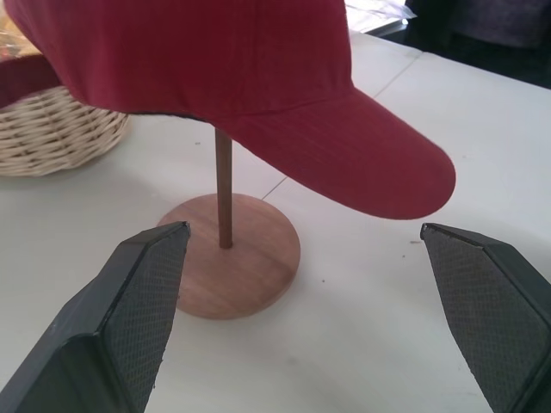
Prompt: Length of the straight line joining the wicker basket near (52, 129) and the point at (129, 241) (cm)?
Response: ~32.7 centimetres.

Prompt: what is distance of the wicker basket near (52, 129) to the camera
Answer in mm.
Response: ~336 millimetres.

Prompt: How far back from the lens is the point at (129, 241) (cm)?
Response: ~8.2 centimetres.

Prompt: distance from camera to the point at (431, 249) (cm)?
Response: ~9.7 centimetres.

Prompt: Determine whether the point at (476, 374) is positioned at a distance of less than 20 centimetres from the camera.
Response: Yes.

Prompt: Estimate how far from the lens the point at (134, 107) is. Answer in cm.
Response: ~13.1 centimetres.

